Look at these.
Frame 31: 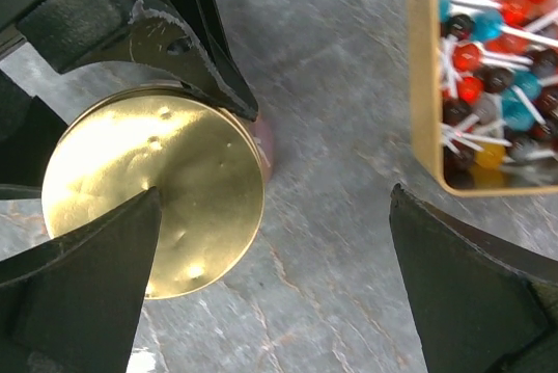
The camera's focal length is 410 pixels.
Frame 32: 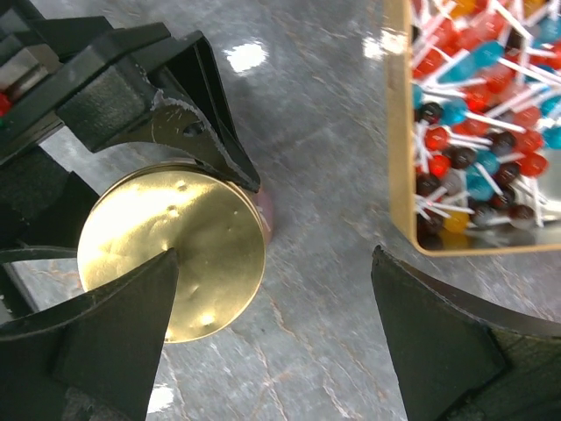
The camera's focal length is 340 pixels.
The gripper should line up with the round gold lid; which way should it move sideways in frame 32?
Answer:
left
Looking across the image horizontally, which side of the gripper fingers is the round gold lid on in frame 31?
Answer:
left
